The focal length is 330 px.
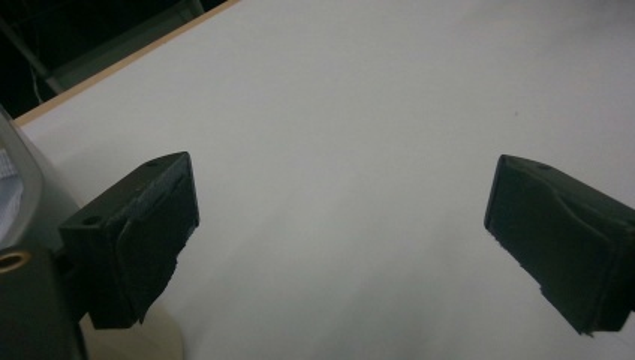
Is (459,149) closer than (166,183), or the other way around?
(166,183)

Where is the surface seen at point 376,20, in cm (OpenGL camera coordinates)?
(5.8, 15.7, -31.8)

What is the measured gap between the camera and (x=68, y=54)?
140.3cm

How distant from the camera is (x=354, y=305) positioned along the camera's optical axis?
133mm

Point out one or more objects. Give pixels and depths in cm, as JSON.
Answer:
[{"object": "bin wall", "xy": [24, 206], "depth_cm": 7.3}]

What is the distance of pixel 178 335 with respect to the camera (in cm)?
13.8

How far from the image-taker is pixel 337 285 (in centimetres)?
14.0

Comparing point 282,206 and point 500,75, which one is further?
point 500,75

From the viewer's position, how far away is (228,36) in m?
0.38

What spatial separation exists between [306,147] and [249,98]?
0.09 meters

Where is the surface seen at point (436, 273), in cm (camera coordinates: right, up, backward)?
(4.9, -3.9, -13.4)

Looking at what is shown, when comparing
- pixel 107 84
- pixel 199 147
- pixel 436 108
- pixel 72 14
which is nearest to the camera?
pixel 436 108

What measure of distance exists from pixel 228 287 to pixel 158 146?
0.476ft

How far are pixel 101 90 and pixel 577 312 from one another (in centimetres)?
42.0

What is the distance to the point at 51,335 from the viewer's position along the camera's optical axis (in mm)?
44

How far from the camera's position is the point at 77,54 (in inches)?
56.28

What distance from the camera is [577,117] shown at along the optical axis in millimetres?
176

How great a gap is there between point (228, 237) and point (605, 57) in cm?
25.9
